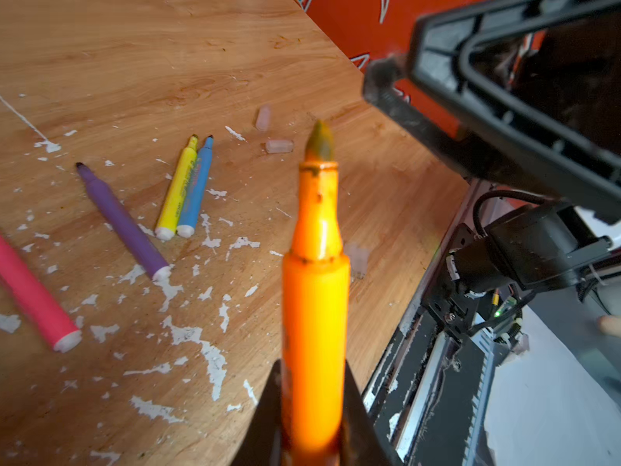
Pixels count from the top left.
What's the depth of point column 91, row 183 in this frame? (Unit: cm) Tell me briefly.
The distance between the lens and point column 91, row 183 is 21.5 centimetres.
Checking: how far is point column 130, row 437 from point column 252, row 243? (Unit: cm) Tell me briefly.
From point column 130, row 437 to point column 252, row 243 it is 16.2 centimetres.
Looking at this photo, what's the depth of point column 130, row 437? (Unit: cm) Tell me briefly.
The camera is separated from point column 130, row 437 by 17.3 centimetres.
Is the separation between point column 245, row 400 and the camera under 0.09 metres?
No.
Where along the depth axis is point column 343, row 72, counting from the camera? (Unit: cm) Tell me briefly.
In camera coordinates, point column 343, row 72 has a depth of 52.3 centimetres.
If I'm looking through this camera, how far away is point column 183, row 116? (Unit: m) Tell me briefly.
Point column 183, row 116 is at a depth of 0.301 metres.
